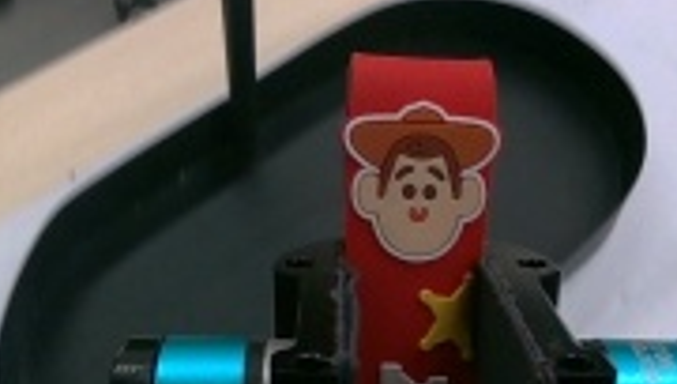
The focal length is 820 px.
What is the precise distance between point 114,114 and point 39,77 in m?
0.051

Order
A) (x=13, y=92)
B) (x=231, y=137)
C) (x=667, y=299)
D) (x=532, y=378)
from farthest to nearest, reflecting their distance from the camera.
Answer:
1. (x=13, y=92)
2. (x=231, y=137)
3. (x=667, y=299)
4. (x=532, y=378)

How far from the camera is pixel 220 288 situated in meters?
0.340

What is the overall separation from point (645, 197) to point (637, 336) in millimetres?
69

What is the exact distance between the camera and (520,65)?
0.412 meters

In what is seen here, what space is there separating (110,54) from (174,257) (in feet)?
0.490

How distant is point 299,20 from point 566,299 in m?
0.219

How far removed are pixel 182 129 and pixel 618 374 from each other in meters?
0.292

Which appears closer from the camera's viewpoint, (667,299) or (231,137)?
(667,299)

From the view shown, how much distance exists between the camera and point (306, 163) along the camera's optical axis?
379mm

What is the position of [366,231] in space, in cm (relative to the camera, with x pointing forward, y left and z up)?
(8.9, -0.3, -0.4)

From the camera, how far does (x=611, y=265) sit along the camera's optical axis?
0.351 meters

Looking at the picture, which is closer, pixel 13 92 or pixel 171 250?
pixel 171 250

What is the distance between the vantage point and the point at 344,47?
1.296ft

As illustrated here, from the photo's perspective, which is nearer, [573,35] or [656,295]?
[656,295]

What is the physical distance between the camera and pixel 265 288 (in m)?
0.340

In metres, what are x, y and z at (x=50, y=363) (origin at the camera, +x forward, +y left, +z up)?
(0.318, 0.114, -0.068)

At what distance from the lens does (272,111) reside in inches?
15.20

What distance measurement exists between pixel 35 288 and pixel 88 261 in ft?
0.092

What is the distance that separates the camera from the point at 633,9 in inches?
17.54

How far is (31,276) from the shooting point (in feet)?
1.036

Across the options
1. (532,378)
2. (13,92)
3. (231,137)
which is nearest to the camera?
(532,378)

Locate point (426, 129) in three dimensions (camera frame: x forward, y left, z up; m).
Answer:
(0.087, -0.009, 0.006)
